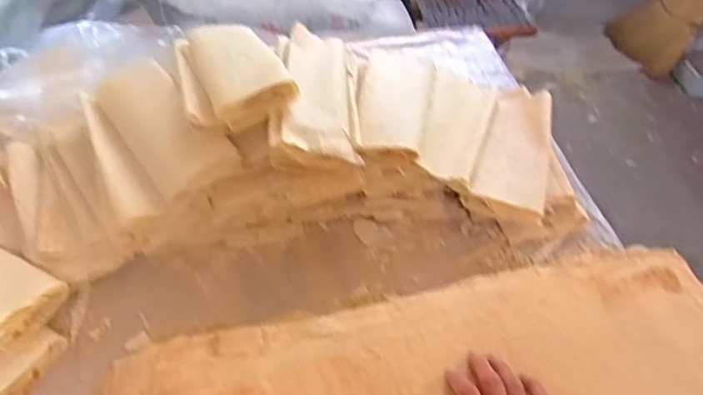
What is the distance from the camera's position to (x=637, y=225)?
5.142 ft

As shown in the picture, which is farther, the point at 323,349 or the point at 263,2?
the point at 263,2

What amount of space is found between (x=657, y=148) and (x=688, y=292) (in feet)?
3.763

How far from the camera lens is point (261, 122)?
0.736 m

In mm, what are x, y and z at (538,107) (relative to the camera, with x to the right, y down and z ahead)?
(310, -150, 919)

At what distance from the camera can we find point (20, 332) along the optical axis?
0.647m

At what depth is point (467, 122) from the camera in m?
0.846

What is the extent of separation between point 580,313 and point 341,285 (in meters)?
0.297

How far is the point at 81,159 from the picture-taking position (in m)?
0.798

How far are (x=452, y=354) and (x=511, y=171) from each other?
1.038 feet

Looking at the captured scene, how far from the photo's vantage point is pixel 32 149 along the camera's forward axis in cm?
84.3

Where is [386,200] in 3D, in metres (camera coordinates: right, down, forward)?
(0.052, 0.004, 0.809)

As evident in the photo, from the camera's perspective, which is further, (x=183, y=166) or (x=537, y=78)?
(x=537, y=78)

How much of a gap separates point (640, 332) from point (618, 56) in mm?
1690

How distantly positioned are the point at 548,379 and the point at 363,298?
243 millimetres

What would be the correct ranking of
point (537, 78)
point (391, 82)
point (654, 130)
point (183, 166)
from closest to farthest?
point (183, 166) → point (391, 82) → point (654, 130) → point (537, 78)

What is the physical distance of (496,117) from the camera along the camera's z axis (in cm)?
91.5

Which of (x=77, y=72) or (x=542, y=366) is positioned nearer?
(x=542, y=366)

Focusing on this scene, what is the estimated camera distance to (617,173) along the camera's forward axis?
1.671 meters

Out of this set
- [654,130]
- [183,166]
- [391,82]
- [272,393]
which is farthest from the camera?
[654,130]

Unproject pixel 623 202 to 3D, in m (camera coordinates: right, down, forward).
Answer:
(0.792, 0.016, 1.614)

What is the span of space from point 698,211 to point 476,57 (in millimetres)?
879

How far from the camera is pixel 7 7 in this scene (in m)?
1.069
